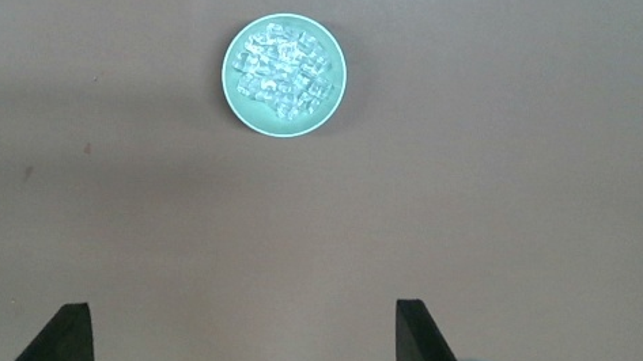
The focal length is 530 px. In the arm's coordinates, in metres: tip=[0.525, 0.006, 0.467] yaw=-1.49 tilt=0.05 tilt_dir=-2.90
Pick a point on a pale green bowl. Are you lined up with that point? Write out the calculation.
Pale green bowl: at (253, 111)
Spot straight below the gripper: (262, 108)
Offset right in the picture ~ -0.010 m
Offset up in the picture ~ -0.004 m
Picture right, in the arm's axes = (cos(yaw), sin(yaw)) = (cos(-1.49), sin(-1.49)) = (0.081, -0.997)
Picture up, in the arm's axes = (-sin(yaw), cos(yaw)) = (0.997, 0.081)
Move = offset right * picture right + offset up * picture up = -0.010 * (0.081, -0.997) + (-0.004) * (0.997, 0.081) = (-0.005, 0.010) m
Target = tip + move = (0.525, 0.006) + (-0.005, 0.010) = (0.520, 0.016) m
Distance to move = sqrt((-0.005)**2 + 0.010**2) = 0.011 m
Lined up (within 0.02 m)? 0.011 < 0.02, so yes
